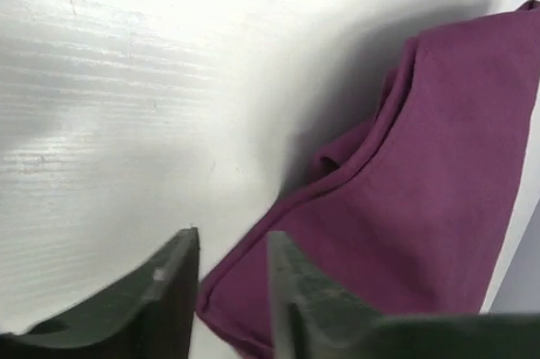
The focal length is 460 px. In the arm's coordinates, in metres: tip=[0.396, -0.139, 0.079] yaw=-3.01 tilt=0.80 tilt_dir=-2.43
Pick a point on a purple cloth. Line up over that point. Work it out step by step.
Purple cloth: at (403, 212)
Where the gripper would land: (133, 170)
Gap right in the picture ≈ 0.128 m
Gap up in the picture ≈ -0.047 m
Picture right, in the arm's axes = (cos(yaw), sin(yaw)) = (cos(-3.01), sin(-3.01)) = (-0.991, -0.131)
Picture up, in the arm's axes = (-sin(yaw), cos(yaw)) = (0.131, -0.991)
Move = gap right · picture right + gap up · picture up = 0.128 · (-0.991, -0.131) + (-0.047) · (0.131, -0.991) = (-0.133, 0.030) m
Target = tip + move = (0.396, -0.139) + (-0.133, 0.030) = (0.263, -0.109) m
Length of the move = √((-0.133)² + 0.030²) = 0.136 m
Already lined up (within 0.02 m)? 0.136 ≥ 0.02, so no
